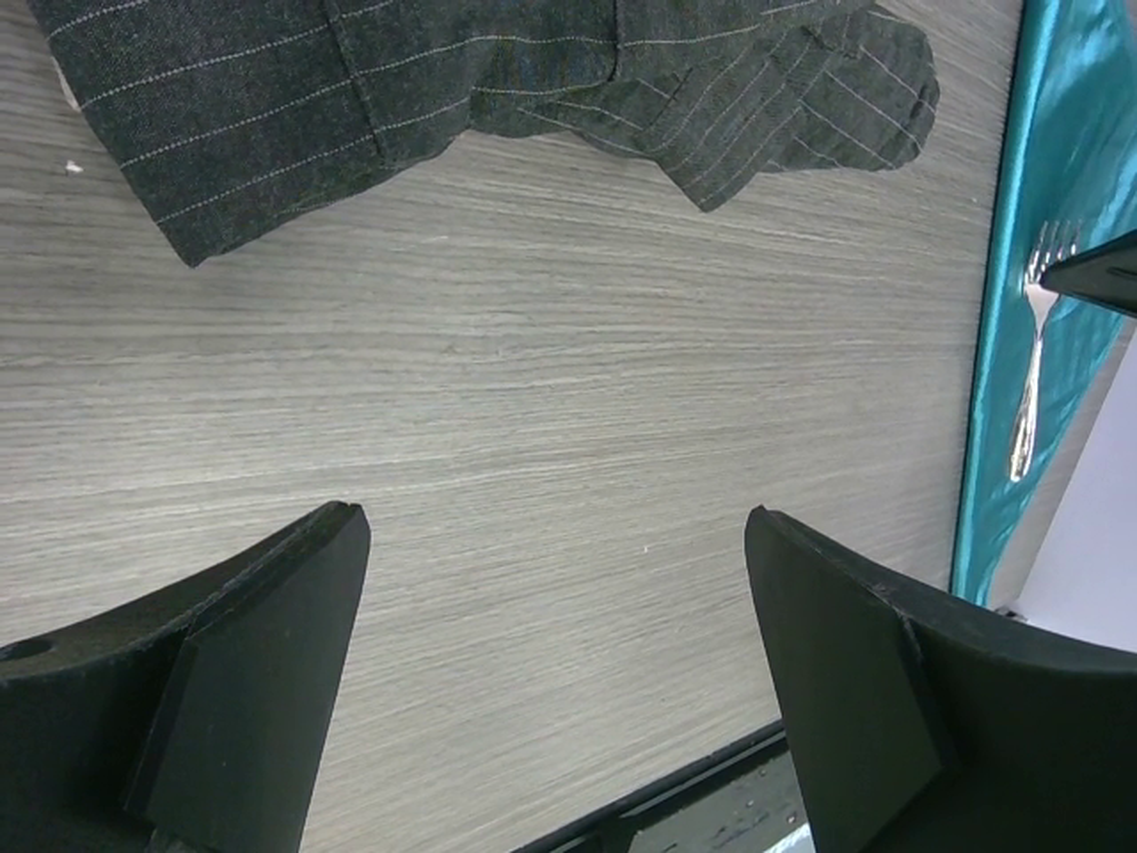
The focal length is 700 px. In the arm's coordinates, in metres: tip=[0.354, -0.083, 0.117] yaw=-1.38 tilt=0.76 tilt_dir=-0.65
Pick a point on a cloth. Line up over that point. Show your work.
Cloth: at (242, 116)
Going straight down, the gripper lands at: (371, 386)
Offset right in the picture ≈ -0.038 m
Offset up in the picture ≈ 0.079 m
Picture right, in the arm's axes = (cos(yaw), sin(yaw)) = (cos(-1.38), sin(-1.38)) = (0.190, -0.982)
Picture up, in the arm's axes = (-sin(yaw), cos(yaw)) = (0.982, 0.190)
Move = offset right × picture right + offset up × picture up = -0.038 × (0.190, -0.982) + 0.079 × (0.982, 0.190) = (0.070, 0.052) m
Goal = tip + move = (0.354, -0.083) + (0.070, 0.052) = (0.424, -0.031) m
Distance to move = √(0.070² + 0.052²) = 0.087 m
Lined up to begin with (within 0.02 m)? 0.087 ≥ 0.02, so no
